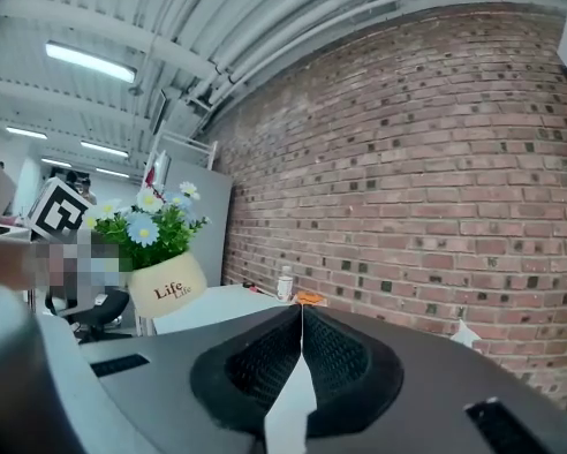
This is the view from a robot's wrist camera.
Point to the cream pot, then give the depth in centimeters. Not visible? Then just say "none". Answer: (x=166, y=289), 21.0 cm
